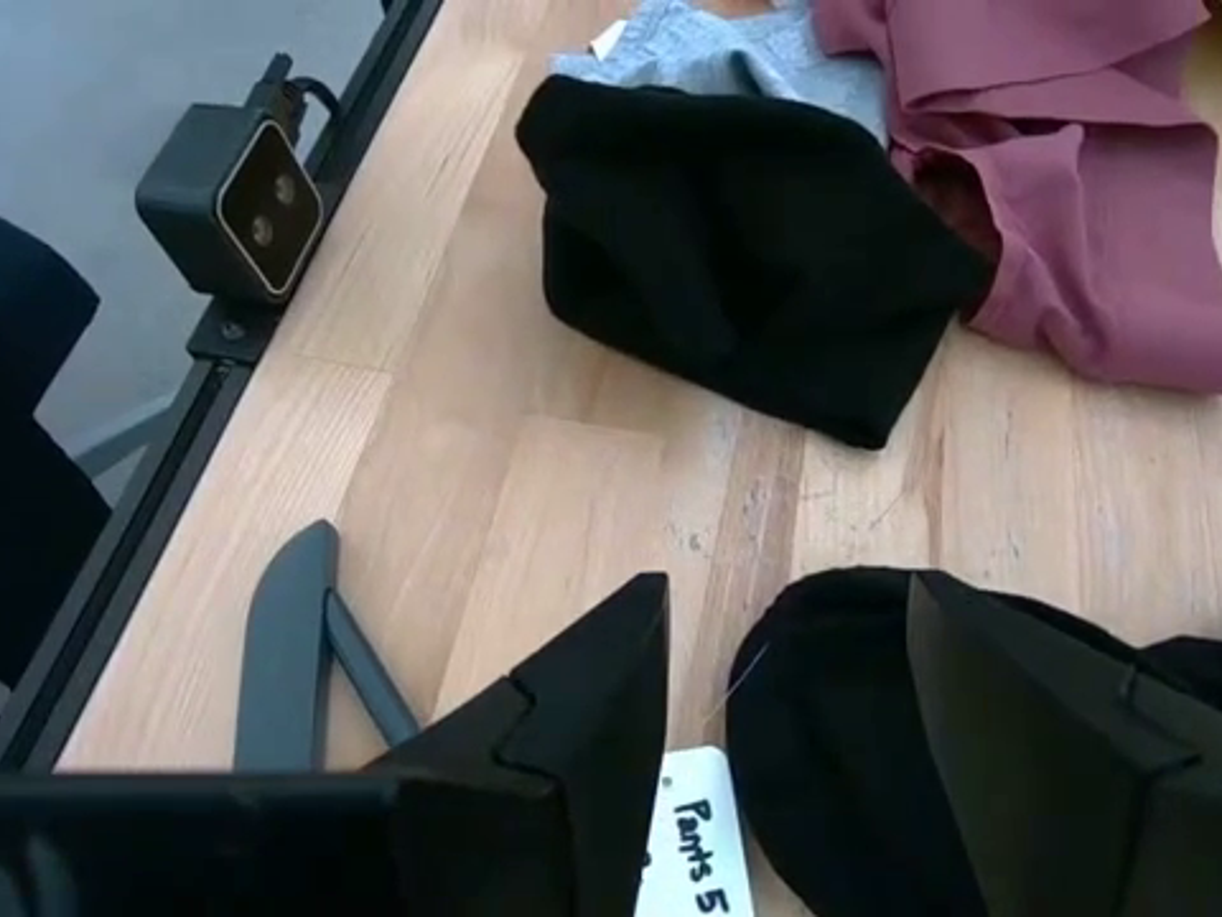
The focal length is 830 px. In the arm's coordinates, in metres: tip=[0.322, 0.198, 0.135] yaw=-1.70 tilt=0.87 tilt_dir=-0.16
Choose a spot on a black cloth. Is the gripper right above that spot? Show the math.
Black cloth: at (846, 727)
Where the gripper would land: (730, 755)
Gap right in the picture: about 0.029 m
Gap up in the picture: about 0.005 m
Picture right, in the arm's axes = (cos(yaw), sin(yaw)) = (cos(-1.70), sin(-1.70)) = (-0.129, -0.992)
Picture up, in the arm's axes = (-sin(yaw), cos(yaw)) = (0.992, -0.129)
Move = gap right * picture right + gap up * picture up = 0.029 * (-0.129, -0.992) + 0.005 * (0.992, -0.129) = (0.001, -0.029) m
Goal = tip + move = (0.322, 0.198) + (0.001, -0.029) = (0.323, 0.169) m
Distance to move = sqrt(0.001^2 + (-0.029)^2) = 0.029 m
Lined up (within 0.02 m)? 0.029 >= 0.02, so no
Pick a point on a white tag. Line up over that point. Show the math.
White tag: at (701, 841)
Where the gripper would land: (730, 755)
Gap right in the picture: about -0.007 m
Gap up in the picture: about -0.019 m
Picture right, in the arm's axes = (cos(yaw), sin(yaw)) = (cos(-1.70), sin(-1.70)) = (-0.129, -0.992)
Picture up, in the arm's axes = (-sin(yaw), cos(yaw)) = (0.992, -0.129)
Move = gap right * picture right + gap up * picture up = -0.007 * (-0.129, -0.992) + (-0.019) * (0.992, -0.129) = (-0.018, 0.009) m
Goal = tip + move = (0.322, 0.198) + (-0.018, 0.009) = (0.304, 0.207) m
Distance to move = sqrt((-0.018)^2 + 0.009^2) = 0.02012 m
Lined up before moving (within 0.02 m)? 0.02012 >= 0.02, so no
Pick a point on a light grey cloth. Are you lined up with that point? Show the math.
Light grey cloth: at (703, 52)
Where the gripper would land: (730, 755)
Gap right in the picture: about -0.009 m
Gap up in the picture: about 0.229 m
Picture right, in the arm's axes = (cos(yaw), sin(yaw)) = (cos(-1.70), sin(-1.70)) = (-0.129, -0.992)
Picture up, in the arm's axes = (-sin(yaw), cos(yaw)) = (0.992, -0.129)
Move = gap right * picture right + gap up * picture up = -0.009 * (-0.129, -0.992) + 0.229 * (0.992, -0.129) = (0.228, -0.021) m
Goal = tip + move = (0.322, 0.198) + (0.228, -0.021) = (0.550, 0.177) m
Distance to move = sqrt(0.228^2 + (-0.021)^2) = 0.229 m
Lined up (within 0.02 m)? 0.229 >= 0.02, so no
